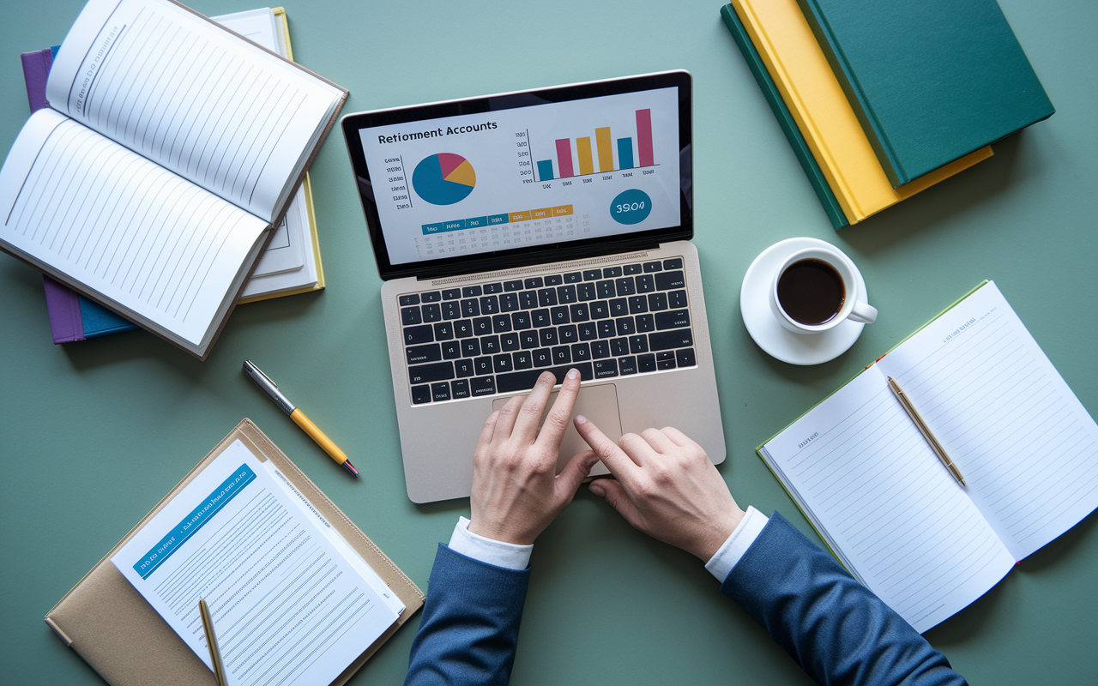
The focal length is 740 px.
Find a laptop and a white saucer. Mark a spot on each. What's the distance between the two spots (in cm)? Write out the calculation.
Laptop: at (536, 262), depth ≈ 66.8 cm
White saucer: at (769, 324), depth ≈ 68.3 cm
Gap across the image ≈ 22.3 cm
Depth gap = 68.3 - 66.8 = 1.5 cm
Distance = √(gap across the image² + depth gap²) = √(22.3² + 1.5²) = 22.4 cm
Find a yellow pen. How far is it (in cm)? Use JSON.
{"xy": [298, 416], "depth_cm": 69.1}
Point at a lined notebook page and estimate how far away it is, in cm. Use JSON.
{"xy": [889, 502], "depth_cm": 67.3}
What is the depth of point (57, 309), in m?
0.695
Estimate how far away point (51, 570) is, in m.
0.704
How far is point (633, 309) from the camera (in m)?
0.669
